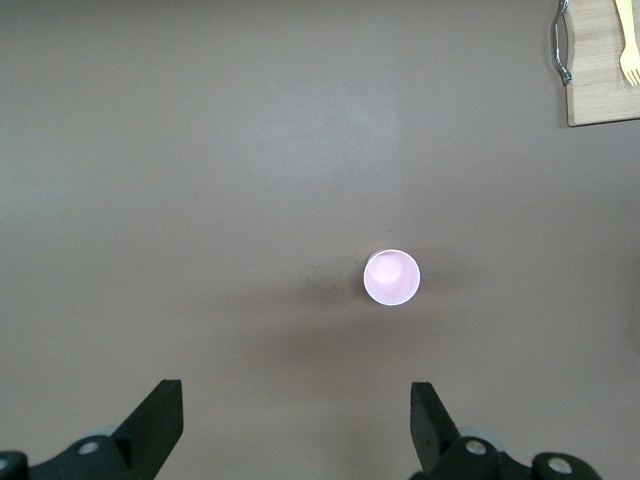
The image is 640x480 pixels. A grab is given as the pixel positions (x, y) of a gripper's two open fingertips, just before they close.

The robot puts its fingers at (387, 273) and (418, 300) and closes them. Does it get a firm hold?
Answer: Yes

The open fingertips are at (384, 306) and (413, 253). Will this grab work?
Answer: Yes

